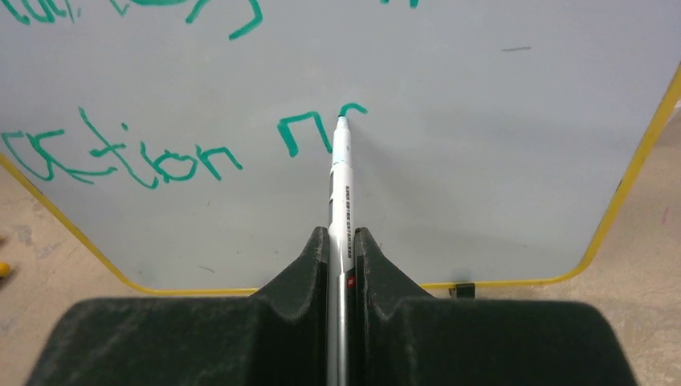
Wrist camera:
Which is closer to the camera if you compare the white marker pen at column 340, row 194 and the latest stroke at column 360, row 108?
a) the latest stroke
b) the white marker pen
b)
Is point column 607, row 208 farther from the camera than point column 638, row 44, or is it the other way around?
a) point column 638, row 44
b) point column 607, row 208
b)
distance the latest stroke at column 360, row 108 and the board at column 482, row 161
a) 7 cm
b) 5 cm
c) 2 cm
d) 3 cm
a)
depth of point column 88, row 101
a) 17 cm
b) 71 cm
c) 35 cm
a)
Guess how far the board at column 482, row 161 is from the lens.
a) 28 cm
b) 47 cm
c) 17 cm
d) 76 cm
c)
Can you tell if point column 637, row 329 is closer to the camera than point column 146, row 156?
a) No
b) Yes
a)
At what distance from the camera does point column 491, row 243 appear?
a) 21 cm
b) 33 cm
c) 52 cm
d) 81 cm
a)
